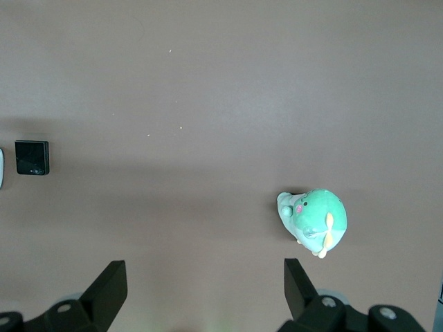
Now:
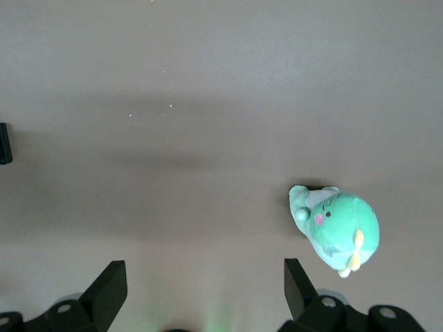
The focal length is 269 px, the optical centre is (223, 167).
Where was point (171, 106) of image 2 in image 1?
[181, 127]
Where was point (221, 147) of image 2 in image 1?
[220, 161]
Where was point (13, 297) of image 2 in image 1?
[29, 302]
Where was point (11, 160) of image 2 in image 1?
[48, 172]
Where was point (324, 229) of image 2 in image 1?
[303, 216]
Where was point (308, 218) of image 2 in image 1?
[291, 214]
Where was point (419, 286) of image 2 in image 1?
[397, 286]
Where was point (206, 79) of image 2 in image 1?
[209, 107]
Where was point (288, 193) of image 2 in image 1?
[276, 199]
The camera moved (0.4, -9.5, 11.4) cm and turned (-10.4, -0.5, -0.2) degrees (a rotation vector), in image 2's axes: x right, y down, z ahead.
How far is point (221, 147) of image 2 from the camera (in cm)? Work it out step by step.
Same point in image 1: (220, 161)
Lens distortion: small
Without the rotation = (220, 161) rotated by (10.4, 0.5, 0.2) degrees = (222, 111)
Disparity in y = 111 - 147 = -36 px
Pixels from centre = 111 - 167 = -56 px
Depth = (focal length * move down - pixels from centre * move ahead) / disparity = (269 * (-9.5) - (-56) * 11.4) / (-36) = (-2555.5 - (-638.4)) / (-36) = -1917.1 / (-36) = 53.3 cm
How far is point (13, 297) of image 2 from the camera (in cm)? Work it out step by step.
Same point in image 1: (29, 302)
Lens distortion: small
Without the rotation = (29, 302) rotated by (10.4, 0.5, 0.2) degrees = (45, 244)
Disparity in y = 244 - 297 = -53 px
Pixels from centre = 244 - 167 = 77 px
Depth = (focal length * move down - pixels from centre * move ahead) / disparity = (269 * (-9.5) - 77 * 11.4) / (-53) = (-2555.5 - 877.8) / (-53) = -3433.3 / (-53) = 64.8 cm
